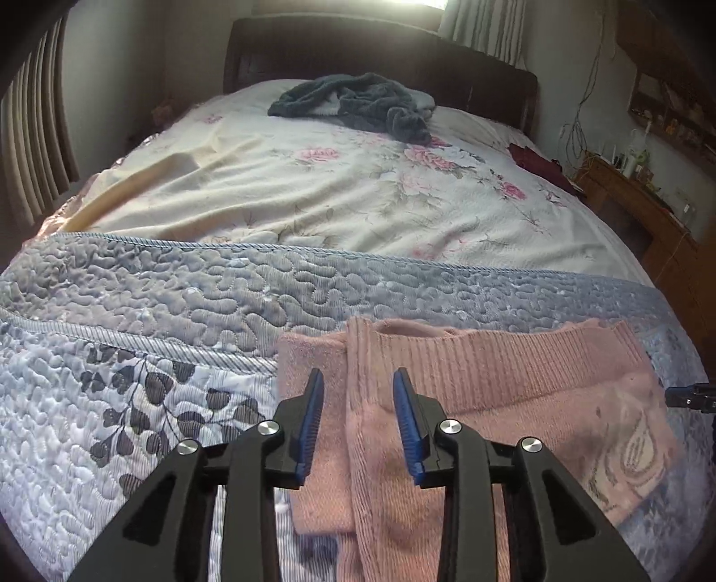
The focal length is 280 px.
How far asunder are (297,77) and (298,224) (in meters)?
1.300

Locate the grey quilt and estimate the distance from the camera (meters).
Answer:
[179, 305], 0.232 meters

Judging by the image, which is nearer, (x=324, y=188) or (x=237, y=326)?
(x=237, y=326)

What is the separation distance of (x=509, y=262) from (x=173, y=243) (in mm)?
502

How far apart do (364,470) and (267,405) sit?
3.57 inches

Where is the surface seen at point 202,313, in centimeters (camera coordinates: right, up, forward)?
(-14.9, -0.9, 23.2)

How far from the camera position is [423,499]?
0.478 feet

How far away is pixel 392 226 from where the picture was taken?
403 mm

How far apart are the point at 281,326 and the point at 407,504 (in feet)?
0.615

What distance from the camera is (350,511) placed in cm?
13.2

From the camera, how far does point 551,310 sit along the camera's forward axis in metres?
0.343

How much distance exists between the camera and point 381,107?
2.416ft

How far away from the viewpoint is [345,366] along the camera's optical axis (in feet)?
0.681

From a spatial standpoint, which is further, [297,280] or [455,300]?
[455,300]

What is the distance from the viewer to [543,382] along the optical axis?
0.704 ft

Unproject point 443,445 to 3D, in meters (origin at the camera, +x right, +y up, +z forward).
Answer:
(0.026, -0.043, 0.074)

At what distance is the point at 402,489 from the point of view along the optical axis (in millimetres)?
149

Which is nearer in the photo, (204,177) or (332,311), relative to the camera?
(332,311)
